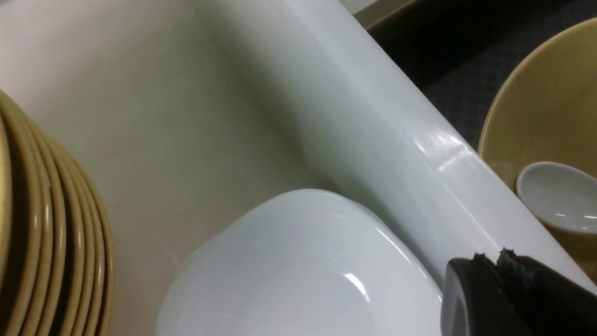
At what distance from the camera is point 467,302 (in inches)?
3.89

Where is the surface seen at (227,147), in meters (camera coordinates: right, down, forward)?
(-0.052, -0.015, 0.359)

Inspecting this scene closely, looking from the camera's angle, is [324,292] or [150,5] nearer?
[324,292]

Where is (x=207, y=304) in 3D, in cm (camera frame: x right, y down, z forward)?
(-4.4, 6.7, 23.8)

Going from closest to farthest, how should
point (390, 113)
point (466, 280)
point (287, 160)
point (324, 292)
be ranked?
1. point (466, 280)
2. point (390, 113)
3. point (324, 292)
4. point (287, 160)

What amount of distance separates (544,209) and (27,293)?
0.253m

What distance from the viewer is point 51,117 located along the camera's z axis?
389 mm

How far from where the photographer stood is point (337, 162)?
0.920ft

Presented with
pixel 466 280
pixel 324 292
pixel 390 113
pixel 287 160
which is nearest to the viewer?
pixel 466 280

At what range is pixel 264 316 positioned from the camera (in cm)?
24.4

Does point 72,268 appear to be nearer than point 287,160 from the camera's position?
Yes

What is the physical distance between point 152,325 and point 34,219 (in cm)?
15.3

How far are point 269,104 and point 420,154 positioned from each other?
183 millimetres

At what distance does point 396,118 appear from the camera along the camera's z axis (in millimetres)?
195

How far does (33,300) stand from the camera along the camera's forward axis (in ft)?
0.588

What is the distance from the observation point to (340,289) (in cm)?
24.3

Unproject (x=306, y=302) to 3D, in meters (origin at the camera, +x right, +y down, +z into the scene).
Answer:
(0.004, 0.068, 0.244)

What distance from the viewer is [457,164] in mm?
184

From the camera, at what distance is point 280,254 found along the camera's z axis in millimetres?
247

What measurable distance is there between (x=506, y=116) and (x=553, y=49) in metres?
0.047

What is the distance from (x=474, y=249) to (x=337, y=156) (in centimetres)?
10.4

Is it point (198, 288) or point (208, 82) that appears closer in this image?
point (198, 288)

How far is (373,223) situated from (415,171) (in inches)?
1.95
